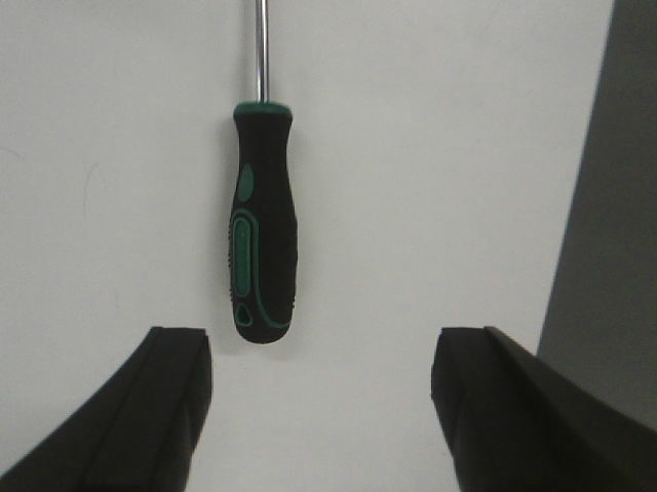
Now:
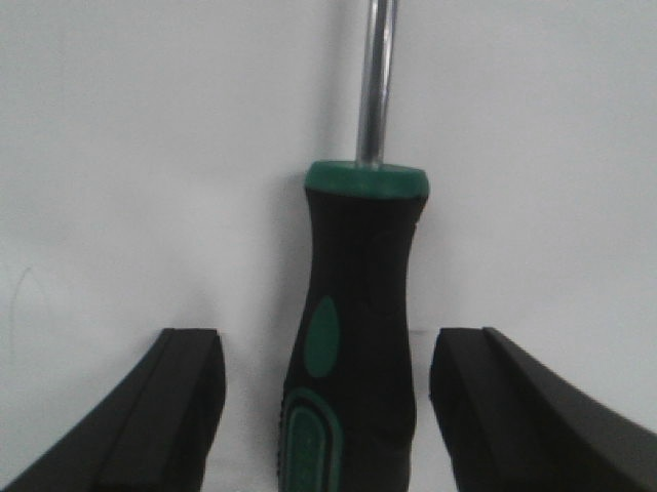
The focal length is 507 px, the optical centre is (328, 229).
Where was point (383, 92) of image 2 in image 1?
[251, 81]
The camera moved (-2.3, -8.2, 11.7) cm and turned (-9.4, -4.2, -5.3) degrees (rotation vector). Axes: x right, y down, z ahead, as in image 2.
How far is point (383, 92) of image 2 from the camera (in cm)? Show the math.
Match in image 1: (251, 81)
Lens distortion: small
Corrected for the turn = (251, 81) rotated by (9.4, 4.2, 5.3) degrees = (304, -18)
Shift in y = -18 - 92 = -110 px
Pixels from centre = -18 - 229 = -247 px
Depth = (focal length * move down - pixels from centre * move ahead) / shift = (507 * (-8.2) - (-247) * 11.7) / (-110) = (-4157.4 - (-2889.9)) / (-110) = -1267.5 / (-110) = 11.5 cm
